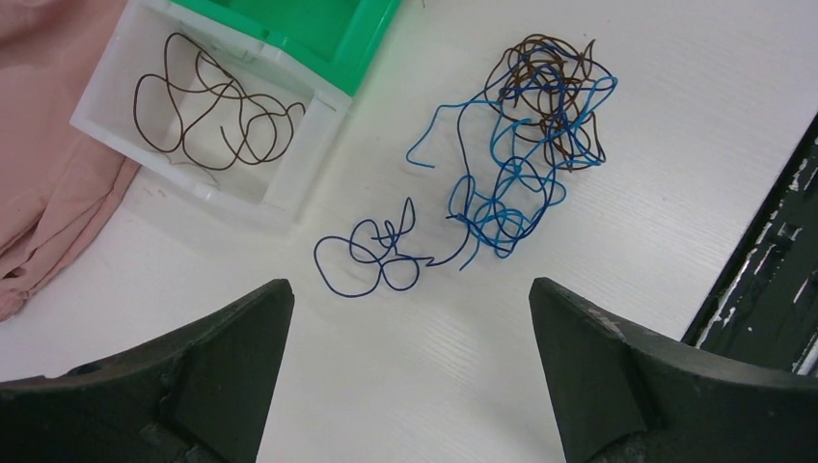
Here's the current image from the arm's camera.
The horizontal direction the pink cloth at pixel x=67, y=177 must move in the image to reach the white bin at pixel x=282, y=77 is right.
The sideways direction that takes the gripper away from the green plastic bin at pixel x=328, y=33 is right.
The answer for where the white bin at pixel x=282, y=77 is vertically in the image relative to the pink cloth at pixel x=67, y=177 is up.
In image terms, the vertical direction the green plastic bin at pixel x=328, y=33 must move to reach the pink cloth at pixel x=67, y=177 is down.
